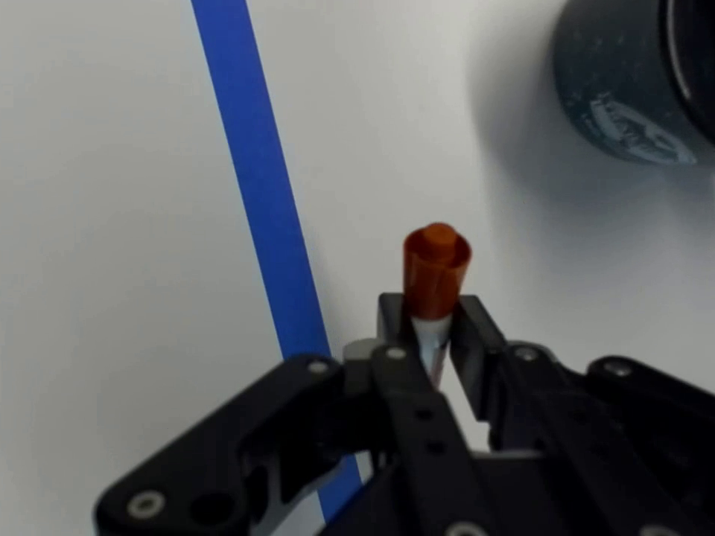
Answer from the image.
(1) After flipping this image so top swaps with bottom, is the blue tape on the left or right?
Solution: left
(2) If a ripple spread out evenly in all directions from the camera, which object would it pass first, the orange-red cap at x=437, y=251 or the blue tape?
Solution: the orange-red cap
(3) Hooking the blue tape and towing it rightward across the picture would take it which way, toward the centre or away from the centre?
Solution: toward the centre
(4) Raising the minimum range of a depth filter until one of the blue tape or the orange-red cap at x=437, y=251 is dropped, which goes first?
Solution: the orange-red cap
